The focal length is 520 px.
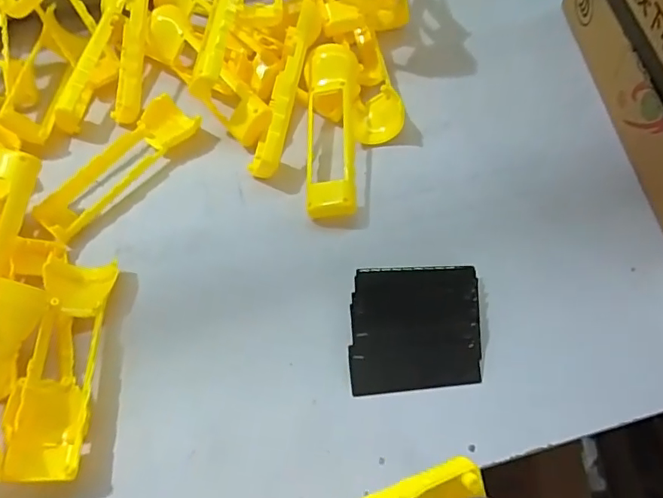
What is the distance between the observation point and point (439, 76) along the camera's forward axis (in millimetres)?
531

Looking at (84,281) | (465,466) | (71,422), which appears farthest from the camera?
(84,281)

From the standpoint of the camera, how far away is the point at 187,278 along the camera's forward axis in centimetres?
42.0

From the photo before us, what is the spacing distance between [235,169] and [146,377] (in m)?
0.199

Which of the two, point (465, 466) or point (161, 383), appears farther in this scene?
point (161, 383)

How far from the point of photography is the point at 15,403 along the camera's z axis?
337mm

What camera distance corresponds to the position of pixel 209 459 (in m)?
0.357

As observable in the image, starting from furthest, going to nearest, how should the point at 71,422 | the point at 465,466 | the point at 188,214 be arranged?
1. the point at 188,214
2. the point at 71,422
3. the point at 465,466

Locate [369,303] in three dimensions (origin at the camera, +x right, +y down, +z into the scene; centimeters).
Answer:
(2.8, 4.0, 38.5)

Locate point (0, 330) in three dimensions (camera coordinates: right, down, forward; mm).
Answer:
(-228, 56, 352)

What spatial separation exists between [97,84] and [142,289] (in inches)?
9.42

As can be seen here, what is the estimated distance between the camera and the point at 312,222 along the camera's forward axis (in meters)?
0.446

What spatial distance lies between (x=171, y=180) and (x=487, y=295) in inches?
11.55

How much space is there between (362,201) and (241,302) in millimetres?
136

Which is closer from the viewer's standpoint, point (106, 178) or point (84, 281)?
point (84, 281)

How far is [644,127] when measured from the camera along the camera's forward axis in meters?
0.427

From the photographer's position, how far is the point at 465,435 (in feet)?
1.172

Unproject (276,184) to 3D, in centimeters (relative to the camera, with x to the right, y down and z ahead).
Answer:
(-5.0, -5.8, 46.5)

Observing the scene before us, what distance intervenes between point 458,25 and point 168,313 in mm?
427

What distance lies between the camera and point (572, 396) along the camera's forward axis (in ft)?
1.216

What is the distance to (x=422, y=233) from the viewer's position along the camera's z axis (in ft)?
1.424

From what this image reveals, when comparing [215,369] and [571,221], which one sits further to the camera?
[571,221]

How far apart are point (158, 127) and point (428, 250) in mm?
274
